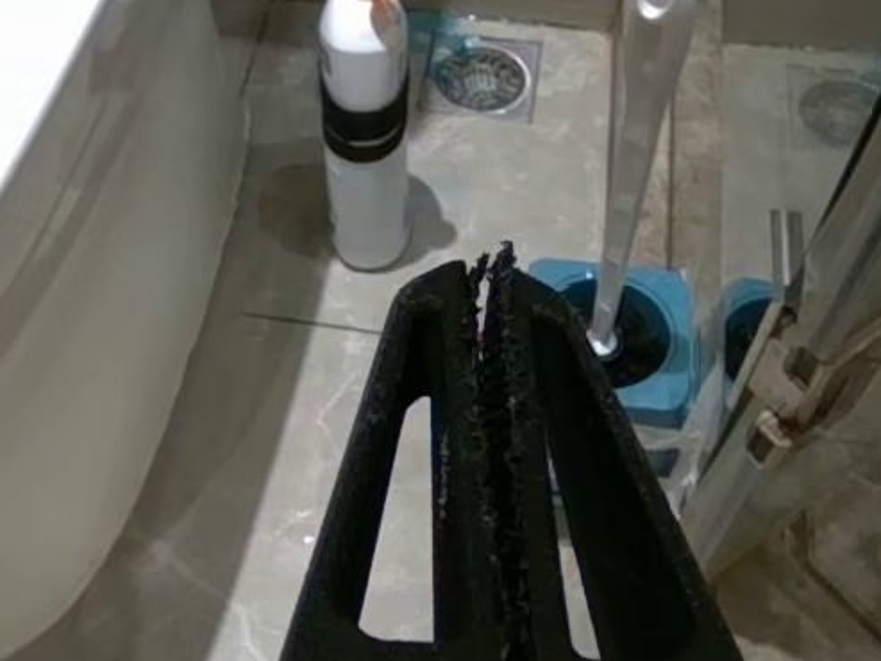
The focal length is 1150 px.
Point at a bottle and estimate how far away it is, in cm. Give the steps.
Position in the image: (363, 118)
Endpoints: (318, 108), (408, 108)
Size in pixels = 408 - 318 = 90 px
True size ≈ 6.1 cm
Depth = focal length × true size / size in pixels = 1150 × 6.1 / 90 = 77.9 cm
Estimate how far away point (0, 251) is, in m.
0.46
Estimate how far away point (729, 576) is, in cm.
71.9
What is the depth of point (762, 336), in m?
0.49
